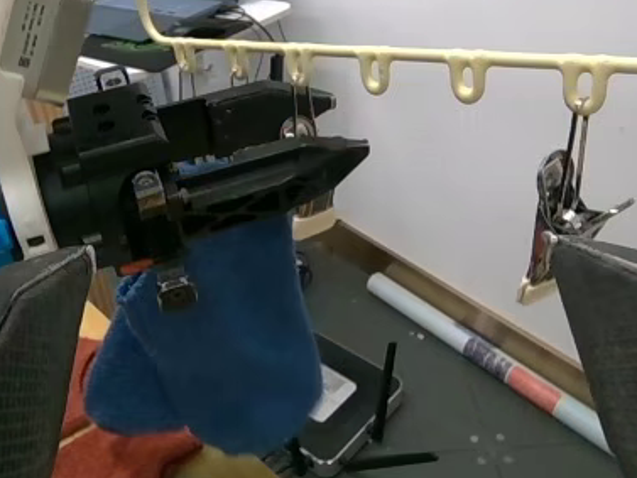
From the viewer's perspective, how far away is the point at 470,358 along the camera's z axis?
1.255 m

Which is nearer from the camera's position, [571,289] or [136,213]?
[571,289]

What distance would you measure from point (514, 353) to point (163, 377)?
103.8 centimetres

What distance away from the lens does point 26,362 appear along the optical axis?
7.5cm

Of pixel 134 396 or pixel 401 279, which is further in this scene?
pixel 401 279

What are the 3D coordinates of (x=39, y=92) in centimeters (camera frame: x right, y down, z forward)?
(-8.4, -4.4, 19.0)

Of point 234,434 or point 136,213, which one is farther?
point 234,434

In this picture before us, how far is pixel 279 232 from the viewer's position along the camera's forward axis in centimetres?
25.1

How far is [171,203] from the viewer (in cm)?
20.5

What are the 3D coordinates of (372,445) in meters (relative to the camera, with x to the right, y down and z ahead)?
(0.086, 0.334, 1.110)

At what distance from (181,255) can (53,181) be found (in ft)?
0.163

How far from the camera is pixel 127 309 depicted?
0.869 feet

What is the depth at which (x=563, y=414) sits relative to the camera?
3.752ft

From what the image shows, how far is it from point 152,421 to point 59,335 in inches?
9.94

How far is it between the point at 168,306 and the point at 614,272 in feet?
0.544

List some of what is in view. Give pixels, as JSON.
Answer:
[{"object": "blue sock", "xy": [206, 338]}]

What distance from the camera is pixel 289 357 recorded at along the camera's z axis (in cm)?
30.6

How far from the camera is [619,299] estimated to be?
3.53 inches
